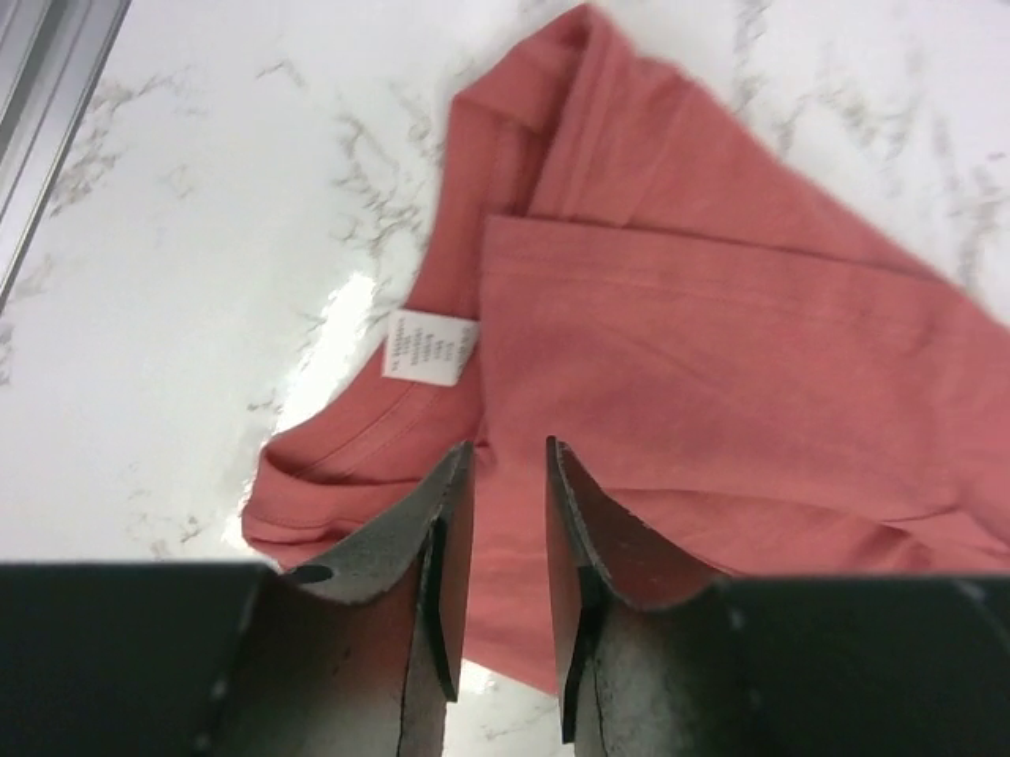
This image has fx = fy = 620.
Compared with the t-shirt @ 769,382, which side is the small white label on in the image, left or right?
Answer:
left
If the fingers spread to 4.4 cm, is the small white label too wide for them?
Answer:
no
